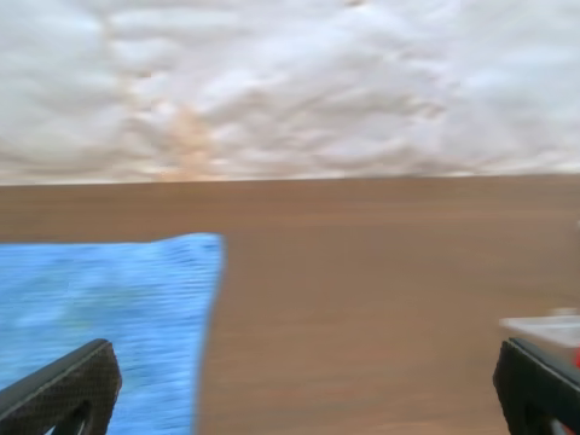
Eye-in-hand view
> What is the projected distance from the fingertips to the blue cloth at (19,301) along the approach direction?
Along the gripper's pointing direction, the blue cloth at (19,301) lies ahead of the fingertips by 21.0 centimeters.
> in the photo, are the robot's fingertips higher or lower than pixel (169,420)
In the photo, the robot's fingertips appear higher than pixel (169,420).
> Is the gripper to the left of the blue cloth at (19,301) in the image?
No.
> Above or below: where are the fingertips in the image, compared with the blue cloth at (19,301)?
The fingertips appear below the blue cloth at (19,301) in the image.
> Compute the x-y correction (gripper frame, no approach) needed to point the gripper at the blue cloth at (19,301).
To center the blue cloth at (19,301) on the tool axis, the gripper moves 28.2 centimeters to the left and 16.4 centimeters down.
